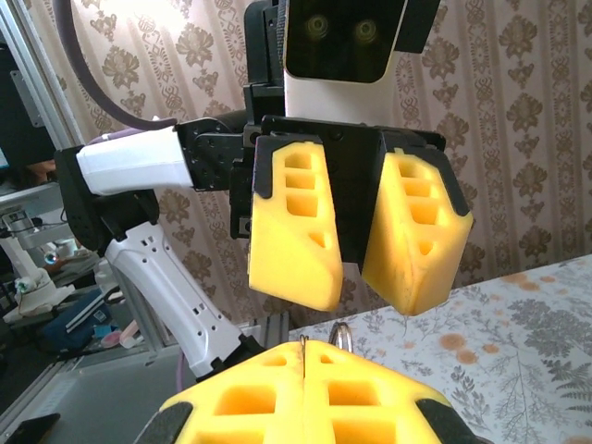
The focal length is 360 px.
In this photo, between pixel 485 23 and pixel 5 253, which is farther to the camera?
pixel 5 253

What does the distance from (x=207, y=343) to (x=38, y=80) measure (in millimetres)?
555

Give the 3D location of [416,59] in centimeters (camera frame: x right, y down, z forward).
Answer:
(21.6, -29.6, 65.6)

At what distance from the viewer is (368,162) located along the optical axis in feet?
0.53

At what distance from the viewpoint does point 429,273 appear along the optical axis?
0.10m

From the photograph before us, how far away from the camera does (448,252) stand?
0.359ft

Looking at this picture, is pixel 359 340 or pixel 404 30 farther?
pixel 359 340

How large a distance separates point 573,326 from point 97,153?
26.84 inches

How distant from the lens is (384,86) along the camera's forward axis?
6.17 inches

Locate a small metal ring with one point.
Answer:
(341, 331)

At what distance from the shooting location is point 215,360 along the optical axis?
42.5 centimetres

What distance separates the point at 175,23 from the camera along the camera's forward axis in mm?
624

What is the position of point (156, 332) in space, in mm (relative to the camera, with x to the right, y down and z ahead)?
(-309, 241, 782)

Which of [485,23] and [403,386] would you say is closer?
[403,386]

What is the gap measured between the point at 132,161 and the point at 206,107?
35.3 cm

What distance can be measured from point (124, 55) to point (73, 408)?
2.156ft

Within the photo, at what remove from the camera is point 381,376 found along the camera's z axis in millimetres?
71

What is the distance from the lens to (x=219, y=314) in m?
0.46
